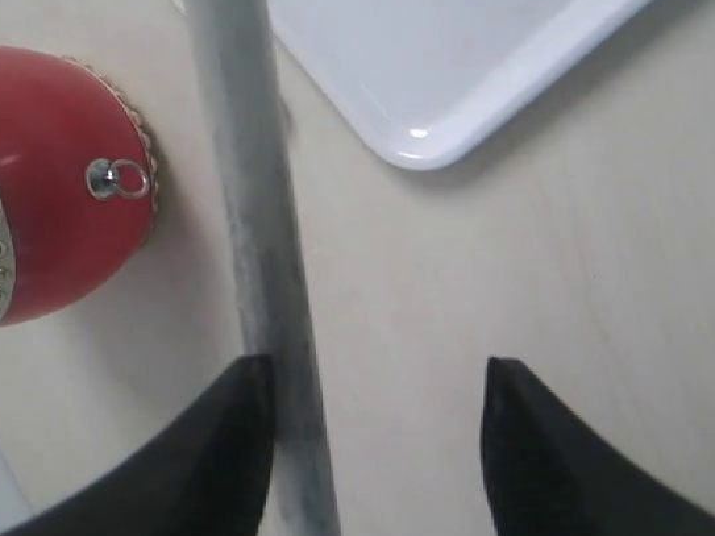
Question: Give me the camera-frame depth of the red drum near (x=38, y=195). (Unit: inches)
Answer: 11.0 inches.

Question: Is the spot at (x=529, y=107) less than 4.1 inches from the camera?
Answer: No.

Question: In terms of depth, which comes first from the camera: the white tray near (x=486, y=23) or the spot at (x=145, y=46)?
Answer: The white tray near (x=486, y=23).

